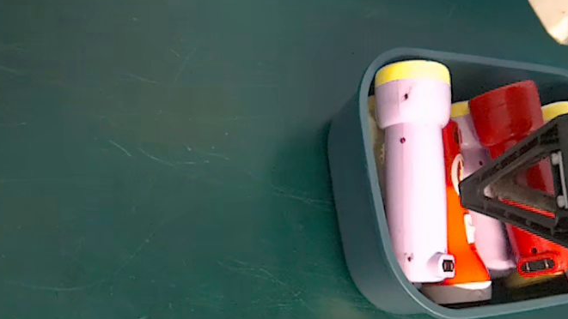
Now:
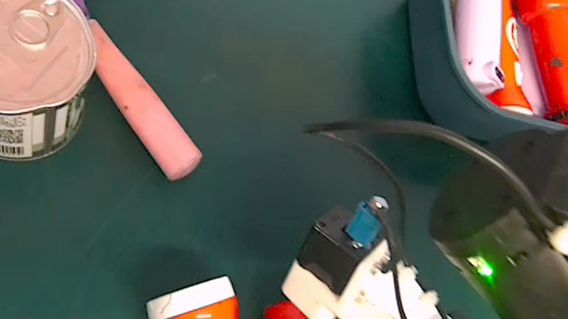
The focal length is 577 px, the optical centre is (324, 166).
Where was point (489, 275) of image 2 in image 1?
moved
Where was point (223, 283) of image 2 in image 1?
out of view
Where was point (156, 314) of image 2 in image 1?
out of view
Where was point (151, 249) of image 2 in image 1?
out of view
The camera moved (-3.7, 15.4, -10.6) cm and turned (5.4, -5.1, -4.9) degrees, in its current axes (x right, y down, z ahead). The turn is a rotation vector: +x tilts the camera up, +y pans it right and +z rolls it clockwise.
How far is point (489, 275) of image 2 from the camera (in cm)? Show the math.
Match in image 1: it moved, so can't triangulate
Depth by eye ≈ 21.0 cm
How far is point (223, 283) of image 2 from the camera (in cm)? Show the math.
Match in image 1: out of view, so can't triangulate
Depth by eye ≈ 31.8 cm
